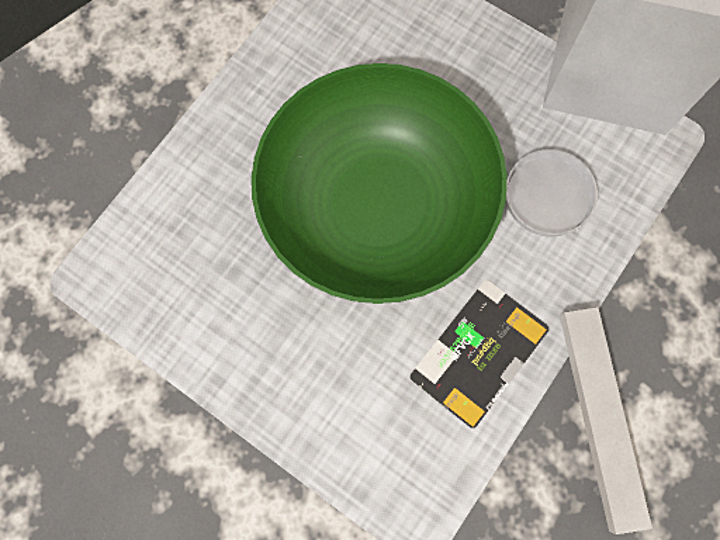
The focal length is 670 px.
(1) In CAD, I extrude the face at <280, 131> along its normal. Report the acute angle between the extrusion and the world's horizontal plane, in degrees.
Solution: 22 degrees
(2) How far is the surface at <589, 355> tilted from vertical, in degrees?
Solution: 90 degrees
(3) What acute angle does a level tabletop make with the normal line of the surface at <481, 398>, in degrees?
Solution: 90 degrees
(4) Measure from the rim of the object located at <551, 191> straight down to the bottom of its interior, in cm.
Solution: 0.9 centimeters
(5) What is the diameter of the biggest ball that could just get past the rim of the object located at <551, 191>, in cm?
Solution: 5.9 centimeters
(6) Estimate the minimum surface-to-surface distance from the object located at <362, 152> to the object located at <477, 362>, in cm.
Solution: 3.1 centimeters
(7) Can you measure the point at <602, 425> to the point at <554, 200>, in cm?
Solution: 15.4 centimeters
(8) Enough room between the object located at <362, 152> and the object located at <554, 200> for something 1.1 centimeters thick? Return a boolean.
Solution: true
